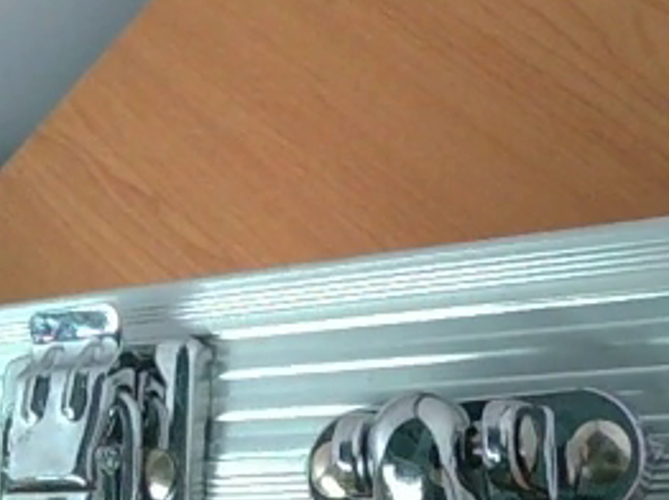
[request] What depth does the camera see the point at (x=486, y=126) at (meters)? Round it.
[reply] about 0.40 m
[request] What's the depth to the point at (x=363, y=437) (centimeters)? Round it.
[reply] about 10 cm
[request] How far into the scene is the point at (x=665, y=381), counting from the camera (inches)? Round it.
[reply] about 4 in
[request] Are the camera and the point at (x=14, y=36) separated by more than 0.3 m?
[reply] yes
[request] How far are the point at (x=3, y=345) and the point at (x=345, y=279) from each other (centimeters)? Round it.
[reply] about 5 cm
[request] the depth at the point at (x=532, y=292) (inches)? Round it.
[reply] about 4 in
